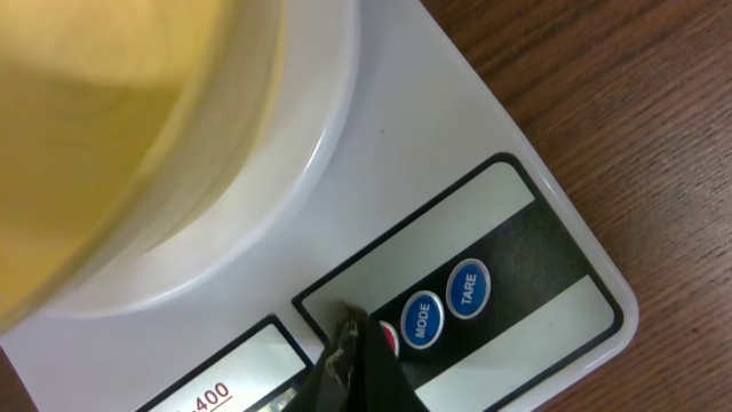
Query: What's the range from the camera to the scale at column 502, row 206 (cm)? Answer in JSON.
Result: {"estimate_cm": 9.4}
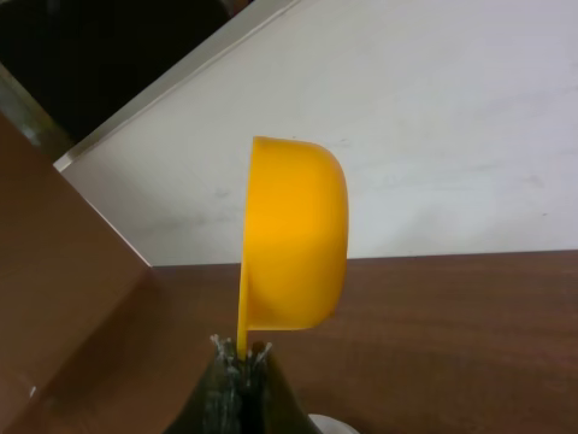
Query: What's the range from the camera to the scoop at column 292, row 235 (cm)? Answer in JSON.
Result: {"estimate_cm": 9.5}
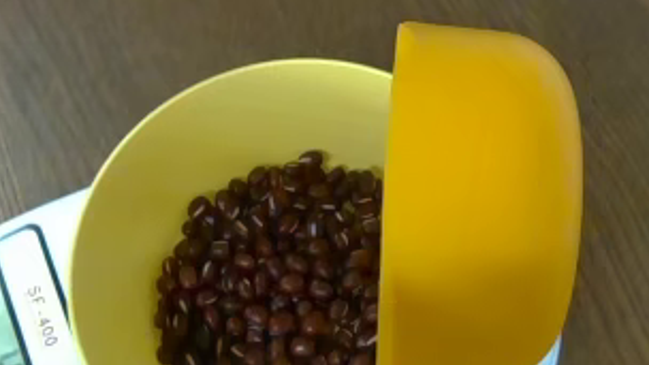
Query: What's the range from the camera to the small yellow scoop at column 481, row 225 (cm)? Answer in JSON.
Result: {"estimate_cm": 10.0}
